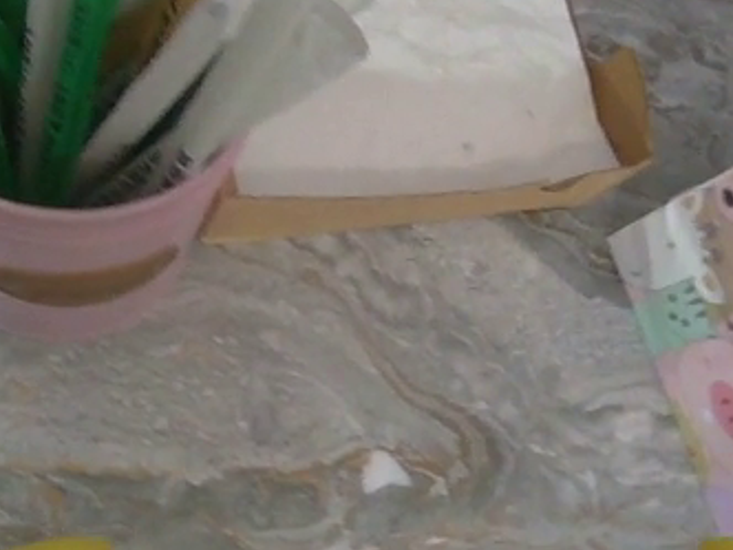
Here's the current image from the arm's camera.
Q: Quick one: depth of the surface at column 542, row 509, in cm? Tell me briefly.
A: The surface at column 542, row 509 lies at roughly 39.8 cm from the camera.
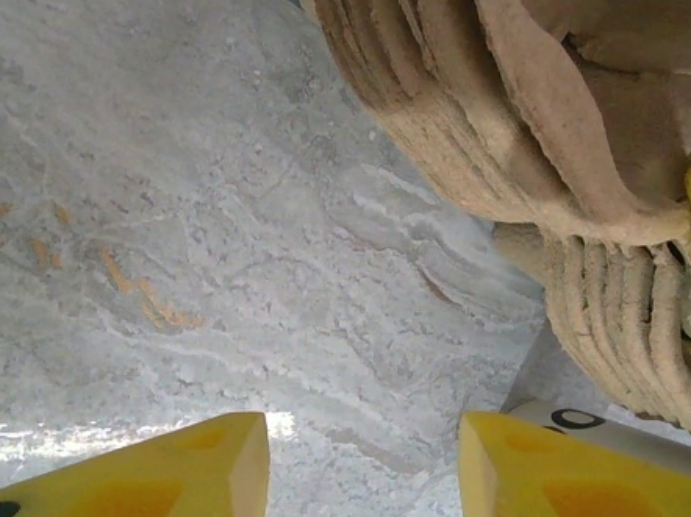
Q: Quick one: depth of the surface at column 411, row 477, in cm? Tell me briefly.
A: The surface at column 411, row 477 lies at roughly 22.0 cm from the camera.
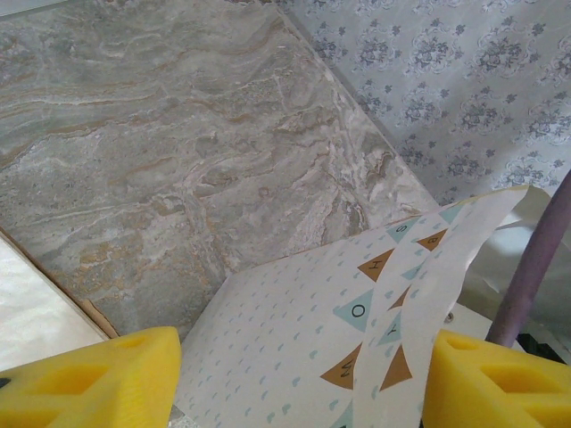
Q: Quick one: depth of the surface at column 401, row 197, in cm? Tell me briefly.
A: The surface at column 401, row 197 lies at roughly 51.0 cm from the camera.
